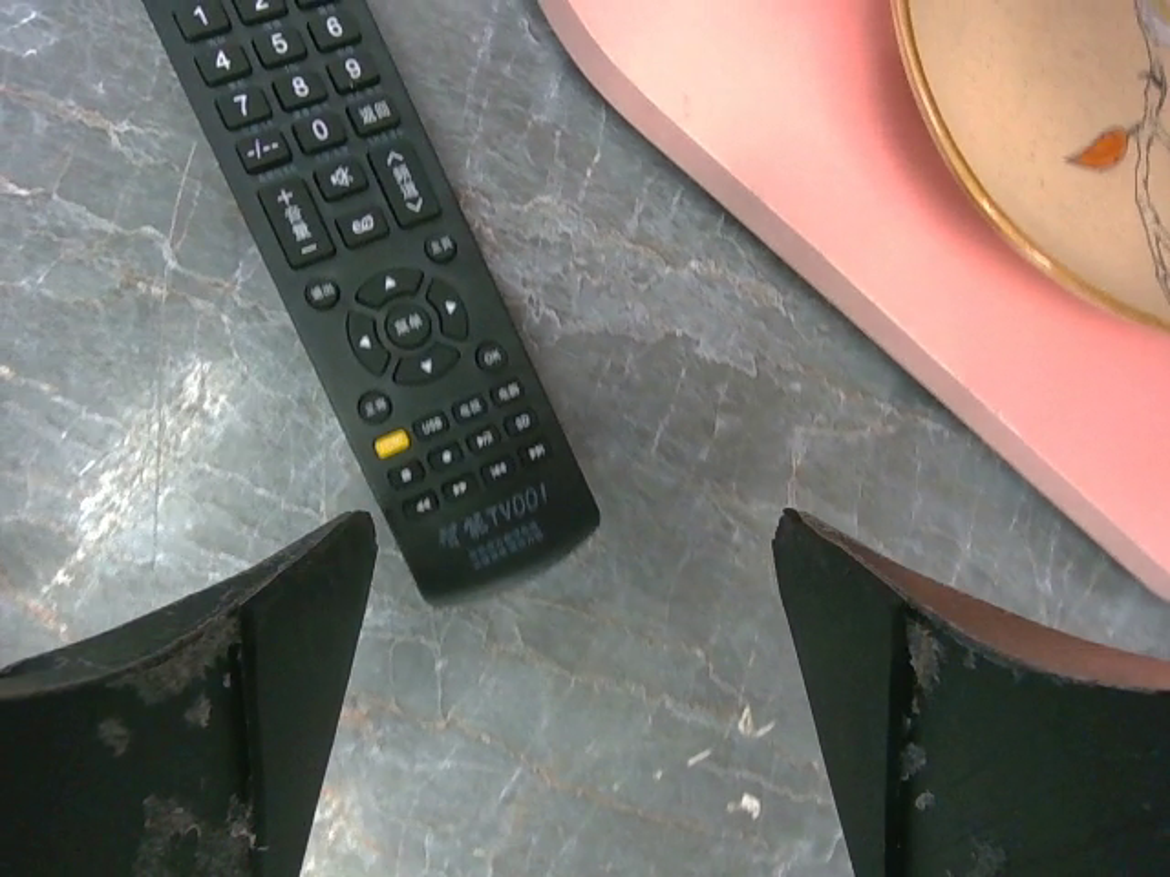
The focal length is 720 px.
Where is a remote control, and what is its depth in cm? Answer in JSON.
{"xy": [295, 90], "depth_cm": 16.3}
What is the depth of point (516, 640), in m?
0.20
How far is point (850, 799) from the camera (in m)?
0.11
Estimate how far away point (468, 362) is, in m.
0.17
